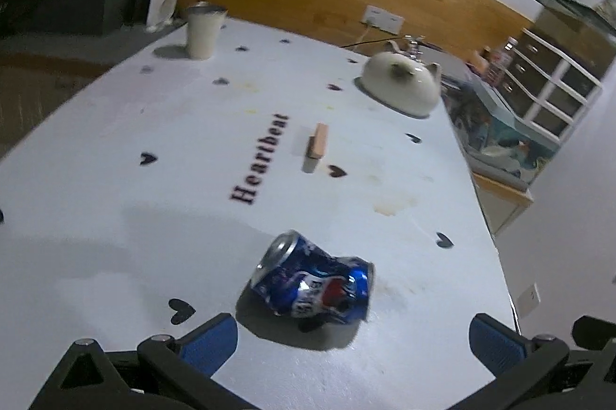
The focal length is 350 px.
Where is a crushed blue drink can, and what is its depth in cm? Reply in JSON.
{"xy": [314, 283], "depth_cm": 27.6}
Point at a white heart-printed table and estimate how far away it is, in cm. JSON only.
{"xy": [119, 221], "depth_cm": 29.6}
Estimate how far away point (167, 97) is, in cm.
46.2
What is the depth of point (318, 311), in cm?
27.7
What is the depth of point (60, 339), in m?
0.200
